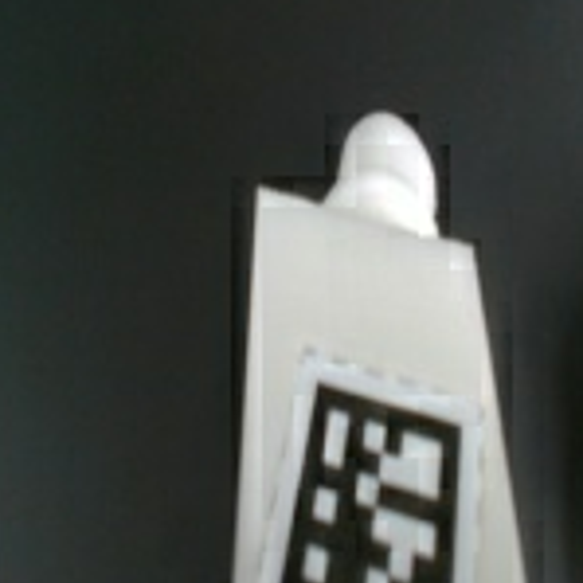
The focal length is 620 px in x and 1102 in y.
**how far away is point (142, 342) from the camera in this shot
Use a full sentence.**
Seen from the camera, point (142, 342) lies at a depth of 0.211 metres.

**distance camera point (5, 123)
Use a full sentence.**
From the viewpoint of this photo, point (5, 123) is 0.225 metres away.

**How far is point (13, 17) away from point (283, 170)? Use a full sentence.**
The actual distance between point (13, 17) and point (283, 170) is close to 0.102 metres.

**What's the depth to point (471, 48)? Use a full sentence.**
Judging by eye, point (471, 48) is 0.199 metres from the camera.

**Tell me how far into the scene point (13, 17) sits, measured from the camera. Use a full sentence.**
The depth of point (13, 17) is 0.228 metres.

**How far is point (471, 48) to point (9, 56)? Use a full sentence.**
The real-world distance between point (471, 48) and point (9, 56) is approximately 0.160 metres.

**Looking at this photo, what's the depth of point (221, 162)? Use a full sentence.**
From where the picture was taken, point (221, 162) is about 0.211 metres away.

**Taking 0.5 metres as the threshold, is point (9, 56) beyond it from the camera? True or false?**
False.

